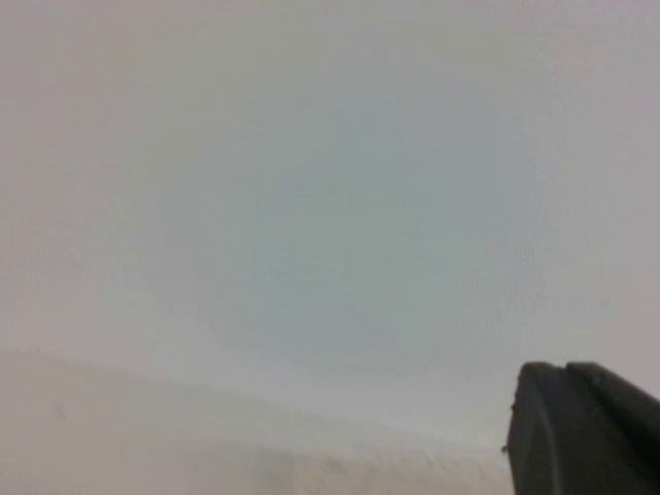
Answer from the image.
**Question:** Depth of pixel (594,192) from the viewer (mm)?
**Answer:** 516 millimetres

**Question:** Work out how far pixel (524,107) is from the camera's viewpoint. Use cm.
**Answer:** 49.6 centimetres

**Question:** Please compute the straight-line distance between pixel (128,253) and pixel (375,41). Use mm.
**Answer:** 278 millimetres

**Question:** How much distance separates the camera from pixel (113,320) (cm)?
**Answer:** 57.9 centimetres

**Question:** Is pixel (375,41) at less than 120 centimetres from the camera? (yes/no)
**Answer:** Yes

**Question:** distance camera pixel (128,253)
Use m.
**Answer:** 0.557 metres

